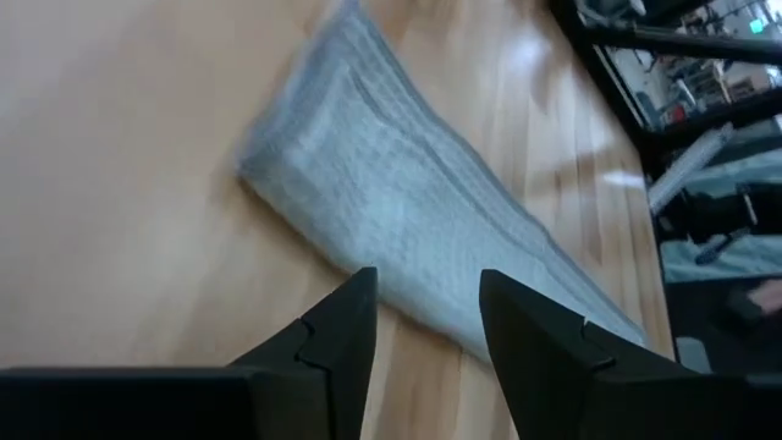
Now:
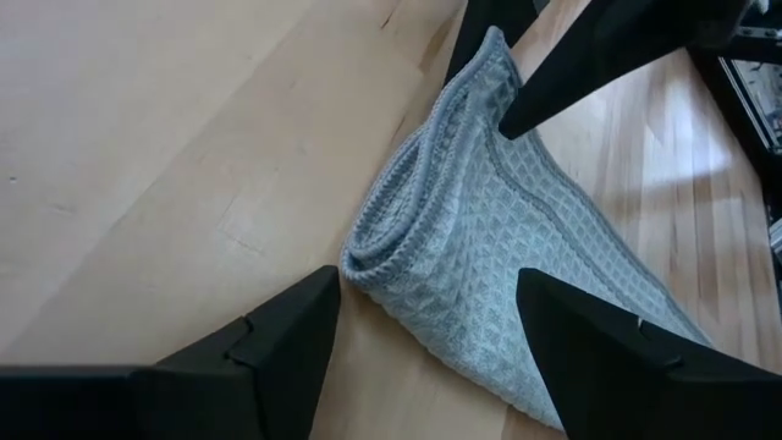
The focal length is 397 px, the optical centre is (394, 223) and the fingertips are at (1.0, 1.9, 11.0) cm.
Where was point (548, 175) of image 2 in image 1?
[428, 121]
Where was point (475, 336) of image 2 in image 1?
[358, 238]
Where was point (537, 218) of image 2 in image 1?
[417, 154]
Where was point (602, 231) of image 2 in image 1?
[484, 176]
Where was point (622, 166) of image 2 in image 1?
[508, 135]
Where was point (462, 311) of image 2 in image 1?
[342, 214]
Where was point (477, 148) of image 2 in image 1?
[347, 87]
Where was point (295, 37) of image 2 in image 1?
out of view
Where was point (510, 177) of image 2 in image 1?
[387, 118]
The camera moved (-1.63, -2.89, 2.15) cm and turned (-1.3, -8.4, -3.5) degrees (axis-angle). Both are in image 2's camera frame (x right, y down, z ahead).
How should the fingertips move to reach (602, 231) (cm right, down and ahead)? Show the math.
Same point in image 1: (484, 176)
Lens distortion: small
Corrected for the turn = (484, 176) rotated by (1.3, 8.4, 3.5) degrees = (551, 172)
Shift in y = 172 - 231 = -59 px
Pixels from centre = 172 - 223 = -51 px
Depth = (focal length * move down - pixels from centre * move ahead) / shift = (397 * (-2.89) - (-51) * 2.15) / (-59) = (-1147.33 - (-109.65)) / (-59) = -1037.68 / (-59) = 17.6 cm
Right of the camera = (x - centre x) * depth / focal length = (602 - 394) * 17.6 / 397 = 9.2 cm
Down from the camera = (y - centre y) * depth / focal length = (231 - 223) * 17.6 / 397 = 0.4 cm
From the fingertips = (right, down, depth) - fingertips = (9.2, 0.4, 17.6) - (1.0, 1.9, 11.0) = (8.2, -1.5, 6.6) cm
Between the fingers? no
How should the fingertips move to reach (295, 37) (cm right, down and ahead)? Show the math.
Same point in image 1: out of view, so can't triangulate
Depth: about 11.0 cm
Right of the camera = (x - centre x) * depth / focal length = (295 - 394) * 11.0 / 397 = -2.7 cm
Down from the camera = (y - centre y) * depth / focal length = (37 - 223) * 11.0 / 397 = -5.2 cm
From the fingertips = (right, down, depth) - fingertips = (-2.7, -5.2, 11.0) - (1.0, 1.9, 11.0) = (-3.7, -7.1, 0.0) cm
Between the fingers? no
